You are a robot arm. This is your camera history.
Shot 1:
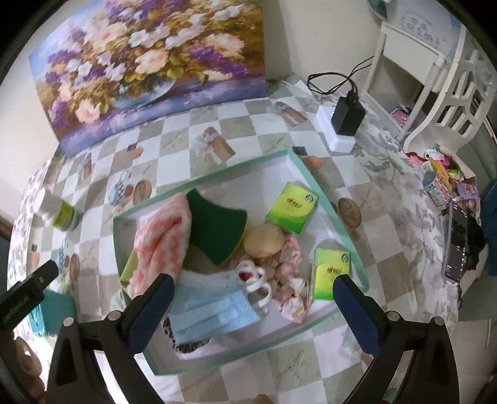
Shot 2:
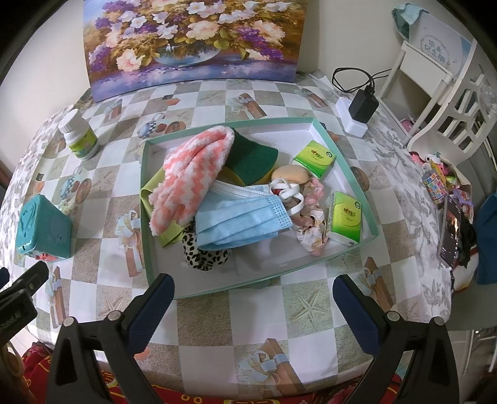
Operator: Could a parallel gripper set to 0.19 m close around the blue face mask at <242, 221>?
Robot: yes
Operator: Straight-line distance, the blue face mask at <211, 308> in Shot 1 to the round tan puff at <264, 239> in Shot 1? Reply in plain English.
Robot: Best guess: 0.095 m.
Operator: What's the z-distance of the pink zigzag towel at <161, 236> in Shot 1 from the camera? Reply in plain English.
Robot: Estimated at 0.183 m.
